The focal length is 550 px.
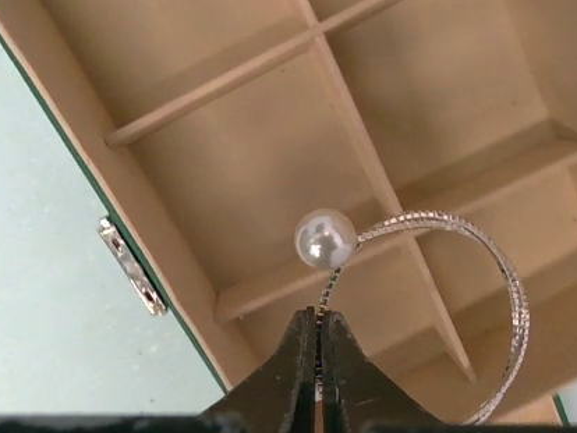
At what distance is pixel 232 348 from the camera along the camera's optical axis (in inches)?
8.02

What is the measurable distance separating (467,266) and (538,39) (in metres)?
0.10

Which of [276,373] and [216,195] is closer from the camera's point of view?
[276,373]

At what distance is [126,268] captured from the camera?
179mm

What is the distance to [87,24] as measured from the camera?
20.9cm

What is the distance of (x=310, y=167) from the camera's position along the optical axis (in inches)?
8.72

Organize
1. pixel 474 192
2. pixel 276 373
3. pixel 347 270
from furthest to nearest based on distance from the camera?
pixel 347 270 → pixel 474 192 → pixel 276 373

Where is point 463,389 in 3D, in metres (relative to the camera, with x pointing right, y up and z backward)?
(0.070, -0.069, -0.208)

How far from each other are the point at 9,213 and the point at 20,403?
0.282 feet

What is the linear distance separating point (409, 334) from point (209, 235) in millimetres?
98

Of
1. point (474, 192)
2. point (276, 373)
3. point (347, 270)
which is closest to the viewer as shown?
point (276, 373)

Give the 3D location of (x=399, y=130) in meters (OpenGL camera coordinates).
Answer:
(0.045, 0.035, -0.221)

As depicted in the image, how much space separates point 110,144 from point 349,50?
96mm

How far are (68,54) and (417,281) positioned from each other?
163mm

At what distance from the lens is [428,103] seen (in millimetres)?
220

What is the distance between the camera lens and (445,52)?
0.22 meters

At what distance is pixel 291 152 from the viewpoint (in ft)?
0.72

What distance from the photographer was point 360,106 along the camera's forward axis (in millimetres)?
219

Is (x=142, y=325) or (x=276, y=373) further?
(x=142, y=325)

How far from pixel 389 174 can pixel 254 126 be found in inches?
2.28

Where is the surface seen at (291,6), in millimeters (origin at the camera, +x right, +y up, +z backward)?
(2, 78, -209)

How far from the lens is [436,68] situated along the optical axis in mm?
218
